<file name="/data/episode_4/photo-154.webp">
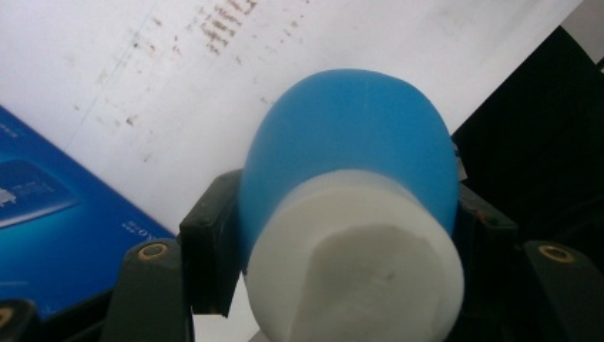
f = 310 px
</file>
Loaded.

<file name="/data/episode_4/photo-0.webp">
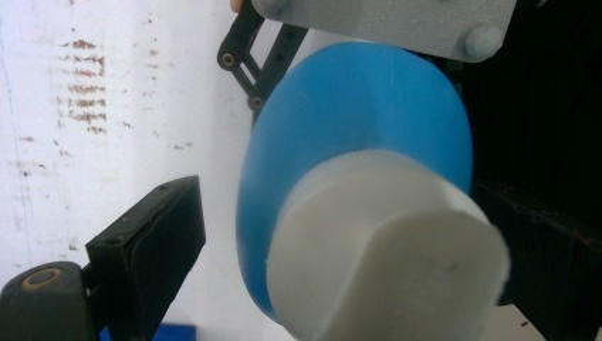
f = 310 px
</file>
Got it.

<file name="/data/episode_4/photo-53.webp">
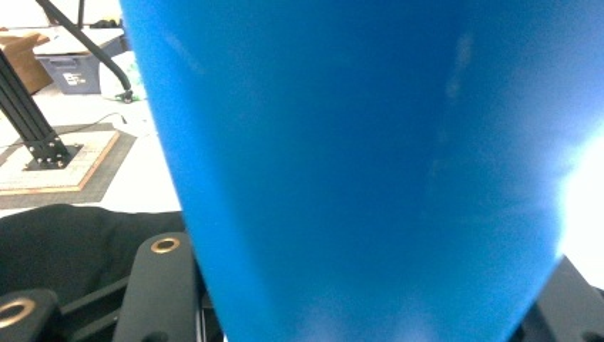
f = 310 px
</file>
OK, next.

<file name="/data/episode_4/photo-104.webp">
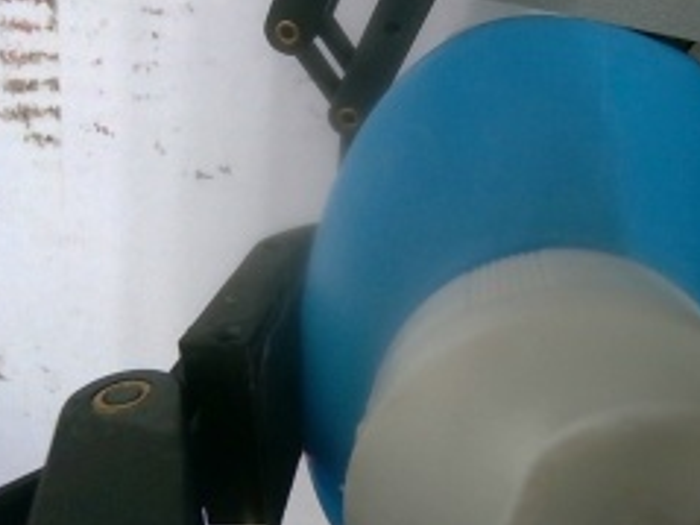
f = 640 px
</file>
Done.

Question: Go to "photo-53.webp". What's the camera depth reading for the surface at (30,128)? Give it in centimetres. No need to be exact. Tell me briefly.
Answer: 197 centimetres.

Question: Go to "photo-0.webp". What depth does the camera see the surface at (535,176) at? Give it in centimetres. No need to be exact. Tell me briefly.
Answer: 34 centimetres, roughly.

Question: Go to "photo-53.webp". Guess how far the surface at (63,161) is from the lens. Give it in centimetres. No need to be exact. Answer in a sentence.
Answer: I'd estimate 207 centimetres.

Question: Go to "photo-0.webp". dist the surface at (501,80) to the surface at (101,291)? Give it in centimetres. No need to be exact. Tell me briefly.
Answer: Approximately 42 centimetres.

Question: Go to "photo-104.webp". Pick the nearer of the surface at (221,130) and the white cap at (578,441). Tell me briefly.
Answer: The white cap at (578,441), by the look of it.

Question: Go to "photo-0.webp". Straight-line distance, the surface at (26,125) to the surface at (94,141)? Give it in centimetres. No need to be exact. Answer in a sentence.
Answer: The distance is about 6 centimetres.

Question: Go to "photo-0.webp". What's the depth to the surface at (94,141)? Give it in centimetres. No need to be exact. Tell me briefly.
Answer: Approximately 26 centimetres.

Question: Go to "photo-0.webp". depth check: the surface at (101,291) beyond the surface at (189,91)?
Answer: No.

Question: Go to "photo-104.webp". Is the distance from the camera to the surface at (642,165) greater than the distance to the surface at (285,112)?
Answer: No.

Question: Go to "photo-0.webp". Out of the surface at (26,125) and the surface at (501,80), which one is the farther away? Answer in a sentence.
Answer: The surface at (501,80) sits farther back.

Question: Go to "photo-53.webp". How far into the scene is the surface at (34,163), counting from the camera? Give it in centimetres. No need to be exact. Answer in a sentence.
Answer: The camera is 209 centimetres from the surface at (34,163).

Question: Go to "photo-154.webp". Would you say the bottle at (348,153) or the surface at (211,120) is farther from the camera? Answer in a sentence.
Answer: The farther one is the surface at (211,120).

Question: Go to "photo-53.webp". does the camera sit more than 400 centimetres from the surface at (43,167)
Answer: No.

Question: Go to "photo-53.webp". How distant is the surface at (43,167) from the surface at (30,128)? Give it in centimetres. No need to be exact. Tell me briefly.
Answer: Close to 26 centimetres.

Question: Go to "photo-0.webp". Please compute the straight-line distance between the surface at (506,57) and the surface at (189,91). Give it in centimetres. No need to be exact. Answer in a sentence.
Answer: It comes to 34 centimetres.

